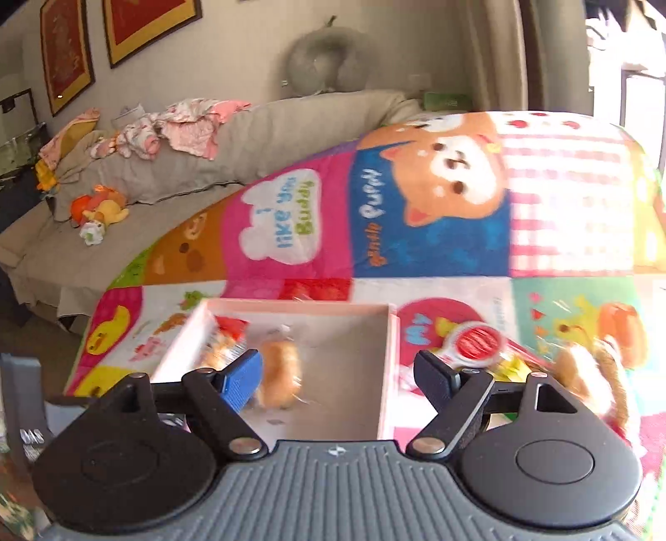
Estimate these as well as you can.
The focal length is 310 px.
Compute the depth of the play mat at pixel (437, 233) in camera coordinates. Give it in m.
about 0.354 meters

Are the camera and the spot at (220, 43) separated by more than 2 meters?
no

does the spot at (486, 91) sit closer to the lens than the spot at (224, 405) does
no

How far is the spot at (537, 382) from where the picture was taken? Give it in m.
about 0.078 meters

Estimate the real-world distance between the play mat at pixel (437, 233) and the spot at (486, 91). Give it in m.
about 0.521 meters

Camera-wise, the spot at (274, 372) or the spot at (299, 168), which is closer?
the spot at (274, 372)

